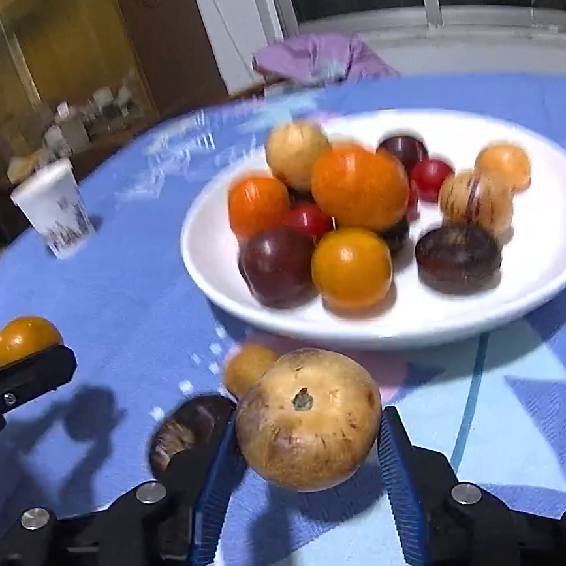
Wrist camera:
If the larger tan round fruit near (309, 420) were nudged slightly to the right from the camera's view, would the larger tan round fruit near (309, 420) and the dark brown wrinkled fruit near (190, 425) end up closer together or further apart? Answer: further apart
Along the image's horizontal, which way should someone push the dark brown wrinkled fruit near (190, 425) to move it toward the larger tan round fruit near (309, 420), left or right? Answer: right
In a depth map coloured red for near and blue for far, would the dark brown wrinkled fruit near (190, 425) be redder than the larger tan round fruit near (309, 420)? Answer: no
